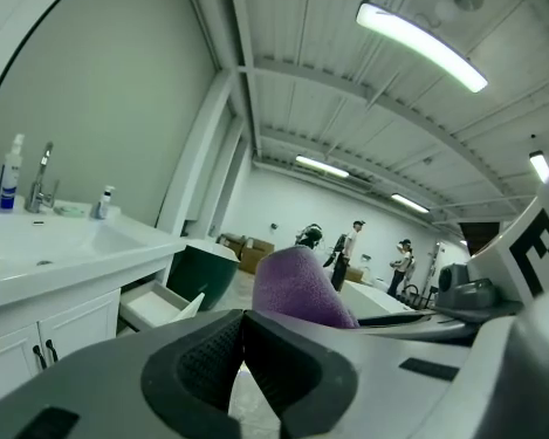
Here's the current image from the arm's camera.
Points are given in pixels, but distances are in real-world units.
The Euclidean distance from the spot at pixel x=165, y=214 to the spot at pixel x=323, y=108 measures 2.6 m.
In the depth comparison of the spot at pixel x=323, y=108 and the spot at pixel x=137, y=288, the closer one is the spot at pixel x=137, y=288.
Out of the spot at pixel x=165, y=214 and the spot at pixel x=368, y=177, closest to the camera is the spot at pixel x=165, y=214.
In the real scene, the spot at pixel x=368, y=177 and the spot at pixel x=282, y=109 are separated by 2.6 m, point to point.
